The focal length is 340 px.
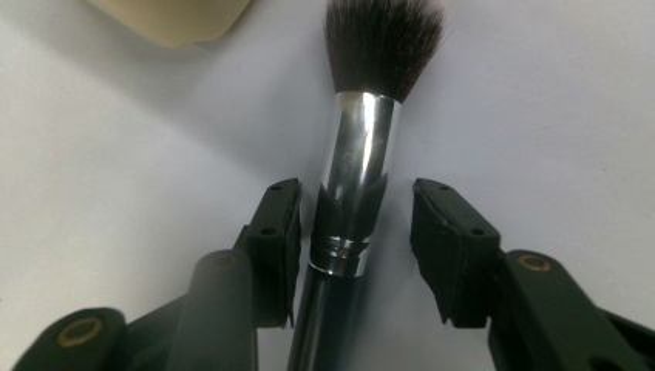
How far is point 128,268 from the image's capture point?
4.62 inches

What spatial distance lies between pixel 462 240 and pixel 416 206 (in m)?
0.02

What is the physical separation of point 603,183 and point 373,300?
0.08 metres

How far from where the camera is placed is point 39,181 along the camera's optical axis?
0.12m

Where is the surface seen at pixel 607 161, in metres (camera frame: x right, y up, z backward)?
(0.091, 0.008, -0.107)

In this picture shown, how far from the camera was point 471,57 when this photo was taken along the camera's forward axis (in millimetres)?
109

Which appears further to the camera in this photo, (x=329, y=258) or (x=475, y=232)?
(x=329, y=258)

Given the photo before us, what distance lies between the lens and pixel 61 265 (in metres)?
0.12

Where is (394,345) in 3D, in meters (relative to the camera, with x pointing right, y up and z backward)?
(0.023, -0.054, -0.112)

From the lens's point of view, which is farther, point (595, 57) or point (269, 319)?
point (595, 57)

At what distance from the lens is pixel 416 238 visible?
9.0 centimetres

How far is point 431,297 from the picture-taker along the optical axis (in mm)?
111

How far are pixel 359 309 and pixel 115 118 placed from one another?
10.7cm

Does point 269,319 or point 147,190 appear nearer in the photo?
point 269,319

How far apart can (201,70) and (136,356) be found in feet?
0.30

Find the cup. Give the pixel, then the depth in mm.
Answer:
(173, 17), 89 mm

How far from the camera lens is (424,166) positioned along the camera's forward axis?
0.11 meters

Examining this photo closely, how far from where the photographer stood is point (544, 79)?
0.11 meters
